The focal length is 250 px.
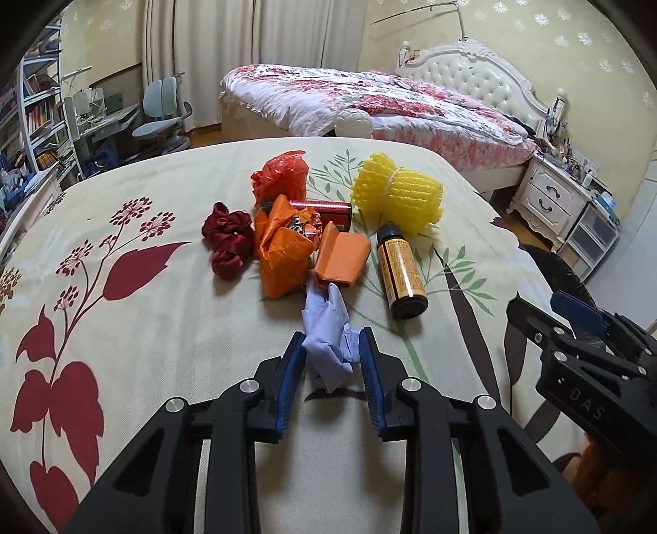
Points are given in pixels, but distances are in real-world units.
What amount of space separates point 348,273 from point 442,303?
2.84 inches

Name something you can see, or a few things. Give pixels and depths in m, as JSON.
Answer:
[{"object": "crumpled lilac tissue", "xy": [329, 333], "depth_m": 0.103}]

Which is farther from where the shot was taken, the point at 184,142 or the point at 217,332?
the point at 184,142

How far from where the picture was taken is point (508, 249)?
21.9cm

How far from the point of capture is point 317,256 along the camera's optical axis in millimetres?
144

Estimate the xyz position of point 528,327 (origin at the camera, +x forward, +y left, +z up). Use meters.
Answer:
(0.107, -0.111, -0.029)

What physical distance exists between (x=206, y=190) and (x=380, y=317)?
0.214 metres

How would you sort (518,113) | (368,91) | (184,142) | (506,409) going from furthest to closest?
(184,142), (518,113), (368,91), (506,409)

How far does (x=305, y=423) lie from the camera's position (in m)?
0.106

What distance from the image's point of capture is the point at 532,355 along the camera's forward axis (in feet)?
0.453

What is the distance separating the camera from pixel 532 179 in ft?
4.115

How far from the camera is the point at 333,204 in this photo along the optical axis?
0.184 meters

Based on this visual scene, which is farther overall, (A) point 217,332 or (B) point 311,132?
(B) point 311,132

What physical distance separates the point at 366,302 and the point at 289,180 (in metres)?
0.112

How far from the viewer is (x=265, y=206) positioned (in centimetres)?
18.1

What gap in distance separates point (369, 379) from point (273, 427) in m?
0.040

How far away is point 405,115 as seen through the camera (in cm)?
64.3

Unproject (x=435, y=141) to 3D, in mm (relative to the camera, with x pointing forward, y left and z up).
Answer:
(714, -356, 456)
